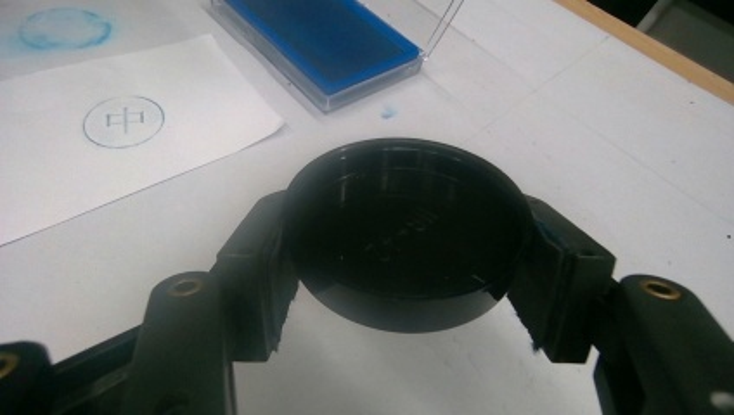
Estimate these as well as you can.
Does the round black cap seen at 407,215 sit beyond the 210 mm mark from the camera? No
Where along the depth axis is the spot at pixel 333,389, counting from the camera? 146 mm
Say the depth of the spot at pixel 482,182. 88 mm
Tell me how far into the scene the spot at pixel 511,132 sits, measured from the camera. 251 mm
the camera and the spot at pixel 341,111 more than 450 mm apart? No
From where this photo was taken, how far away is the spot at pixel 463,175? 90 mm
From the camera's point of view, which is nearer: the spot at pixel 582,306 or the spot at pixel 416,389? The spot at pixel 582,306
